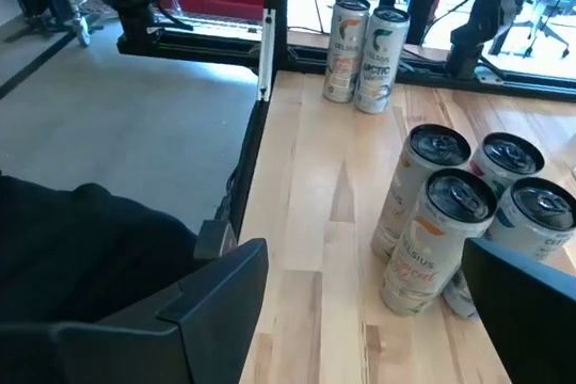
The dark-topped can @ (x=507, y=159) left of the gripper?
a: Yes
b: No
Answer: b
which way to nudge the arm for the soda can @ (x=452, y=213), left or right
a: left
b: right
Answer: b
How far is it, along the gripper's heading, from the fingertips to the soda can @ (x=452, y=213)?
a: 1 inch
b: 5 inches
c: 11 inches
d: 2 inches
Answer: b
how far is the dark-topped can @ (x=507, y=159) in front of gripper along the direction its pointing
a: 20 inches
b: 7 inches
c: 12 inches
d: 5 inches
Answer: b
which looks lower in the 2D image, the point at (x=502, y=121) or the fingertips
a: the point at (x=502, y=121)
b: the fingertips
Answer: b
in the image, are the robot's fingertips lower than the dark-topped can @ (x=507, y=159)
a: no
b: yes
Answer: b
